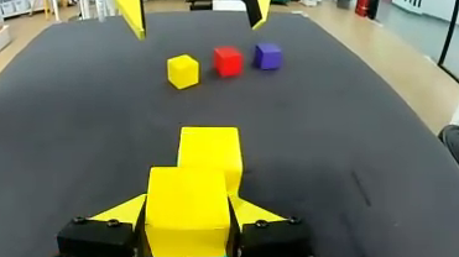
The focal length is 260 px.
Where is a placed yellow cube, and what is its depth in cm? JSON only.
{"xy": [212, 148], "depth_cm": 12.9}
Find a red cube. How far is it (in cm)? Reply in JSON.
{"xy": [227, 56], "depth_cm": 35.0}
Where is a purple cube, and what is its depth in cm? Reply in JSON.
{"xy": [267, 53], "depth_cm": 36.7}
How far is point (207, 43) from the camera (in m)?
0.453
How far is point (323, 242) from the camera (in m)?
0.162
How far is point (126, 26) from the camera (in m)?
0.533
